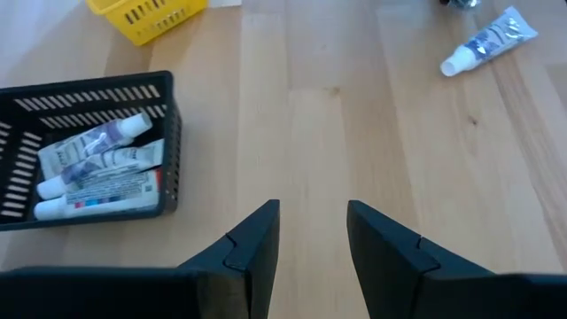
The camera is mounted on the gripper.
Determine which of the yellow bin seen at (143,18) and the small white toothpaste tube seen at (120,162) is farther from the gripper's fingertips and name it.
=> yellow bin
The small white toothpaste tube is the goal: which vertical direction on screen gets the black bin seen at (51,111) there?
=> down
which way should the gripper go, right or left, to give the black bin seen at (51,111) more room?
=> right
